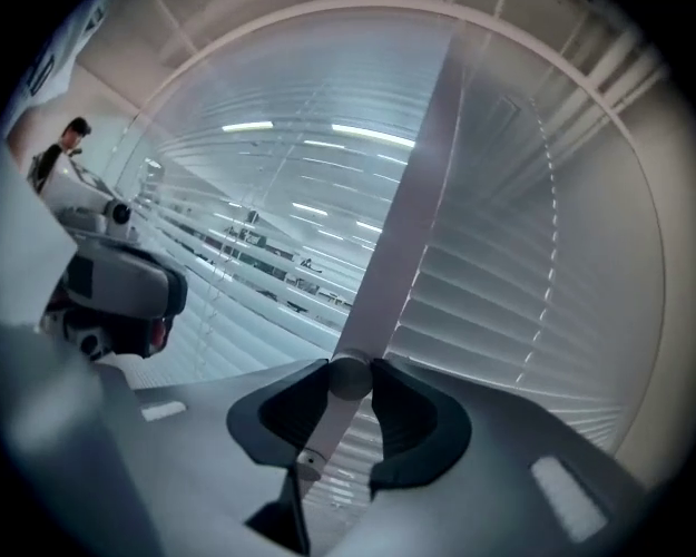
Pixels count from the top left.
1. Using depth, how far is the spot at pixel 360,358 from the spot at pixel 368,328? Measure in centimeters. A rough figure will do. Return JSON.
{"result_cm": 2}
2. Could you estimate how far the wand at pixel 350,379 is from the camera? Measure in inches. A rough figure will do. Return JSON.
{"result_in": 4}
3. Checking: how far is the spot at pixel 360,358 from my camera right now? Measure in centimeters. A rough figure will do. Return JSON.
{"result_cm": 11}
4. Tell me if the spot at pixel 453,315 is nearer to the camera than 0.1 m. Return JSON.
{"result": false}
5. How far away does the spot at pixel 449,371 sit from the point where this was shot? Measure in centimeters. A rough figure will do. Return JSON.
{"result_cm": 13}
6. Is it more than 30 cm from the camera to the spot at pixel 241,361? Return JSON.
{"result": false}
